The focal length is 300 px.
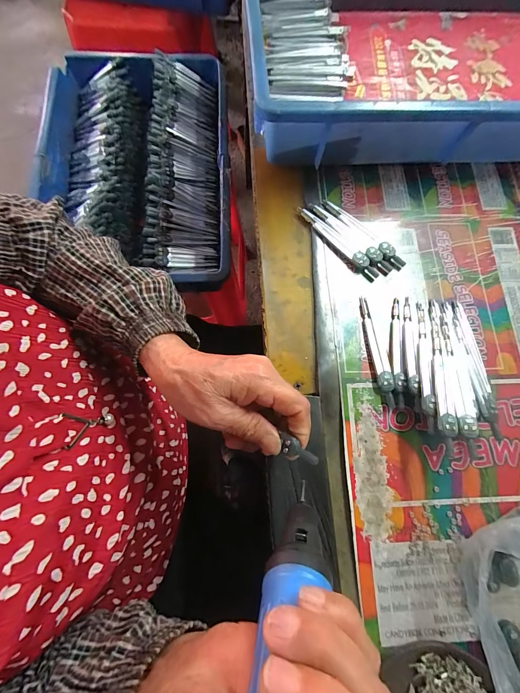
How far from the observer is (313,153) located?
0.331 meters

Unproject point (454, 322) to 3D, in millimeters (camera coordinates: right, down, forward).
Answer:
(194, -24, 299)

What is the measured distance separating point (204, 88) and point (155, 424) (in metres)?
0.595

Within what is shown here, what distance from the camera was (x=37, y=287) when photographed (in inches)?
10.61

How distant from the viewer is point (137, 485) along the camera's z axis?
277mm

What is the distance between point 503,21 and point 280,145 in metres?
0.400

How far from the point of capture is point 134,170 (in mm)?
513

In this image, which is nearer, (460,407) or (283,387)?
(283,387)

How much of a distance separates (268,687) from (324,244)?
324mm

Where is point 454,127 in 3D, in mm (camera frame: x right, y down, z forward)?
(191, -216, 294)

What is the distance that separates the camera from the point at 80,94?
1.785 feet

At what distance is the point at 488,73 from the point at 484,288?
31.1 cm

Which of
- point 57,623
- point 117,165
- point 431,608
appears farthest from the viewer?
point 117,165

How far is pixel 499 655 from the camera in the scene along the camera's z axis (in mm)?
204

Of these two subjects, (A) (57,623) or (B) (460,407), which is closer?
(A) (57,623)

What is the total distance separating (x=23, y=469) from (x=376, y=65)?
1.942ft

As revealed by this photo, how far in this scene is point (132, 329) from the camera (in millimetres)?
238

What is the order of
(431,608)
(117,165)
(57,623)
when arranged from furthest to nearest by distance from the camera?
(117,165) → (431,608) → (57,623)

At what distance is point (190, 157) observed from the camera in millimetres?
499

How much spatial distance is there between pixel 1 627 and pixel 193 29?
1050 millimetres

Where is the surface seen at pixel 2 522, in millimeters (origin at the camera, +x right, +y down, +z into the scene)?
(-156, 106, 181)

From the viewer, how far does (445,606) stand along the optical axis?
0.245 meters

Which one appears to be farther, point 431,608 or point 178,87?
point 178,87
